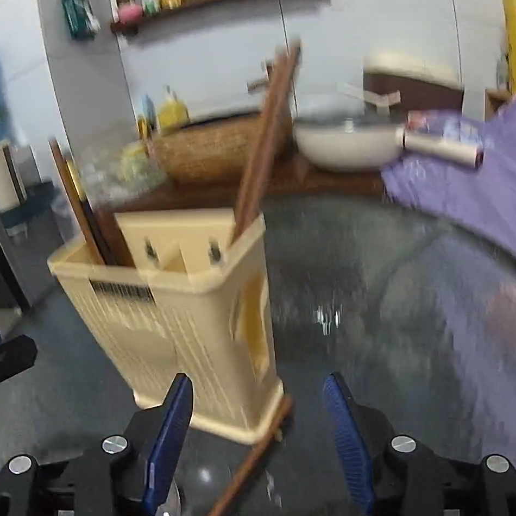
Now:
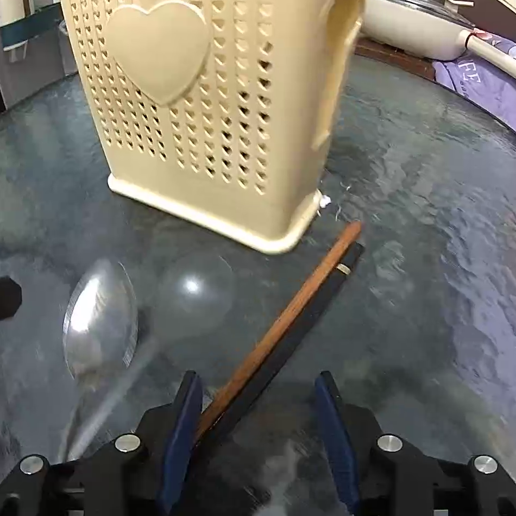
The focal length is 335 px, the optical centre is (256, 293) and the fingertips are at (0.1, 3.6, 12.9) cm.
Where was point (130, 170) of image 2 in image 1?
[146, 392]
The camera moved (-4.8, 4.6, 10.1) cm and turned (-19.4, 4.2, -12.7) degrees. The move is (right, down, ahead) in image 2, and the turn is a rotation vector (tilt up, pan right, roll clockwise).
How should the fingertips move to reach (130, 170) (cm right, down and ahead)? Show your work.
Same point in image 1: (146, 392)
Lens distortion: too large to triangulate
Depth by eye ≈ 18.0 cm
Right of the camera ≈ -7.5 cm
Down from the camera ≈ -7.4 cm
From the fingertips = (right, down, depth) - fingertips = (-7.5, -7.4, 18.0) - (0.1, 3.6, 12.9) = (-7.6, -11.0, 5.1) cm
Between the fingers? no
